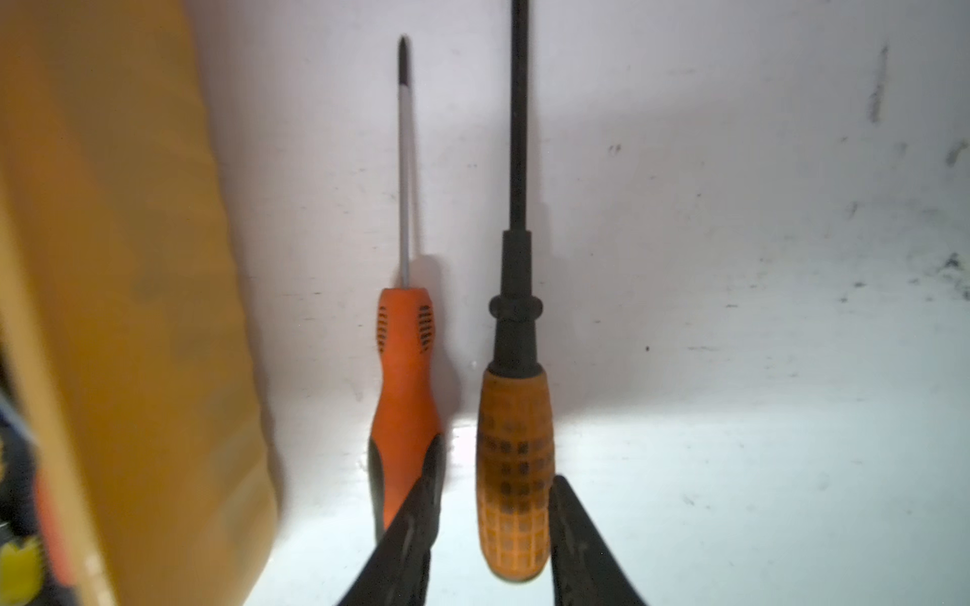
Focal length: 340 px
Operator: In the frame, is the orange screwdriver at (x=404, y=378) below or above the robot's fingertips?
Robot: above
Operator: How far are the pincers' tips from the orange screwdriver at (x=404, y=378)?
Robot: 40 millimeters
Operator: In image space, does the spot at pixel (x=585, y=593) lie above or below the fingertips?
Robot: below
